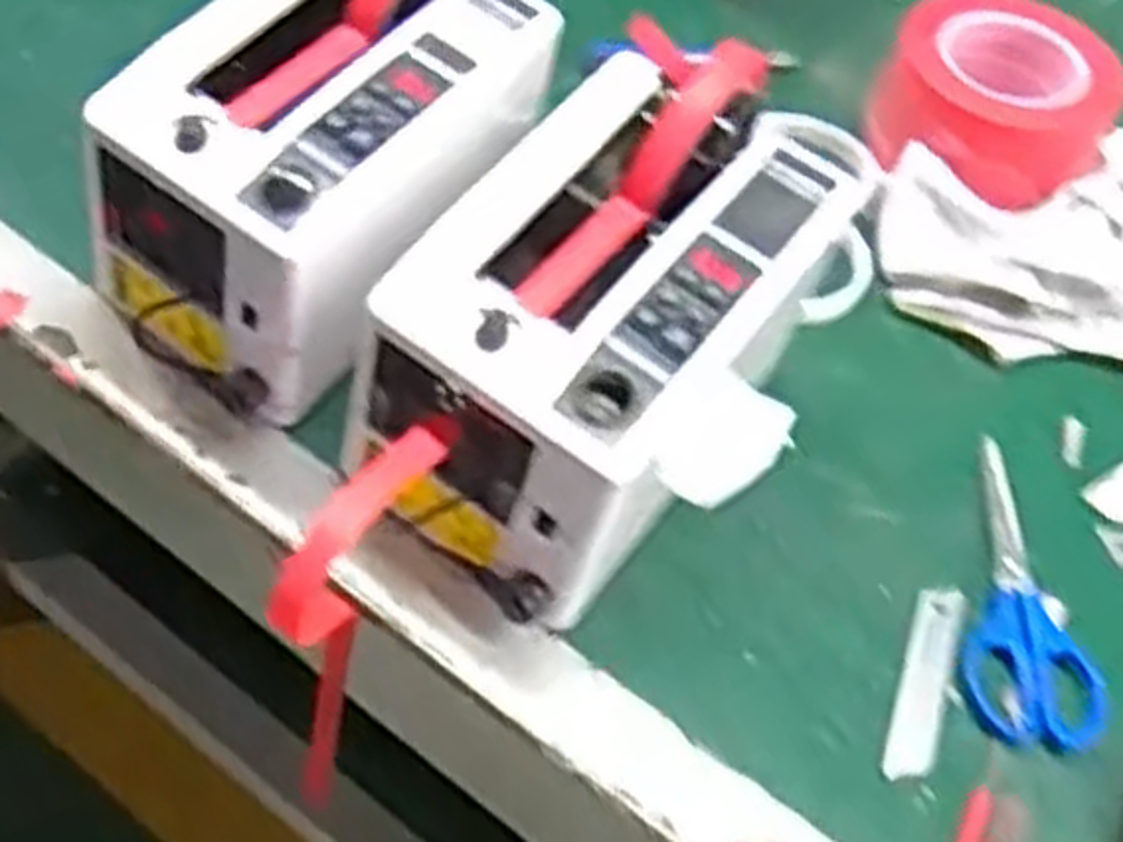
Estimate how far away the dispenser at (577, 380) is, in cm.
68.3
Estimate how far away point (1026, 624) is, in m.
0.689
